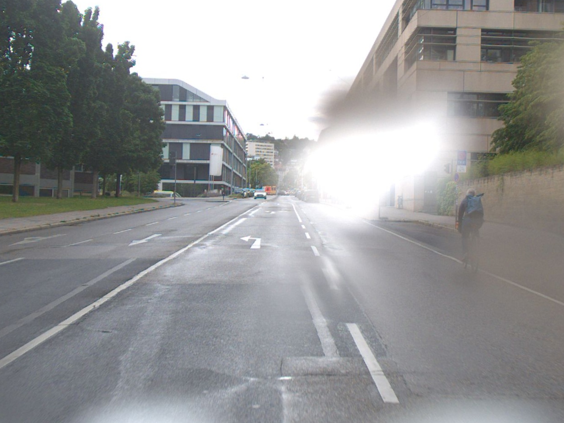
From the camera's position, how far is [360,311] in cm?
931

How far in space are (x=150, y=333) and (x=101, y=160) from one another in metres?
58.9

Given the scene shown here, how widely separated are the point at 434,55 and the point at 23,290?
53224 millimetres

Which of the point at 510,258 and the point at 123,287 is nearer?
the point at 123,287

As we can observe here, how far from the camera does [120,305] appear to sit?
9825mm

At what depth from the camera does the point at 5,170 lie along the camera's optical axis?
58242mm

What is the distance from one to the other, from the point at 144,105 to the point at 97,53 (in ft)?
30.4

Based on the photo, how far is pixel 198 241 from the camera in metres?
20.6

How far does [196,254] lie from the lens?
16.9 meters

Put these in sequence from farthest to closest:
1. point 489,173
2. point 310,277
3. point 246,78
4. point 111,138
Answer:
point 111,138 → point 246,78 → point 489,173 → point 310,277

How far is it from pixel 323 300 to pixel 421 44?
46627mm

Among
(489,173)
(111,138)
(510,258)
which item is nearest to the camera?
(510,258)

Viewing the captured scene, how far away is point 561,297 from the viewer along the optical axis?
36.8ft

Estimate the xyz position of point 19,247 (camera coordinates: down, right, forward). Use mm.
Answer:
(871, -6668, 18979)

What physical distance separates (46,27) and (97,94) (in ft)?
31.4

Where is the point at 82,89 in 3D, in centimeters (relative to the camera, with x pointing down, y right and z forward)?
(-867, -1484, 5505)

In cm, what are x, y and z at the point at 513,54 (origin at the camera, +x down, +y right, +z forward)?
(-1108, 1713, 5403)

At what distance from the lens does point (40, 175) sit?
6041 centimetres

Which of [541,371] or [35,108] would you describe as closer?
[541,371]

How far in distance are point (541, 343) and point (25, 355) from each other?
16.7 feet

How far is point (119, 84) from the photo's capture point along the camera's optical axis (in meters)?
65.3

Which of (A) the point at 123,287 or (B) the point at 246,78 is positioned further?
(B) the point at 246,78

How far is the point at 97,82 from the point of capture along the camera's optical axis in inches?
2248
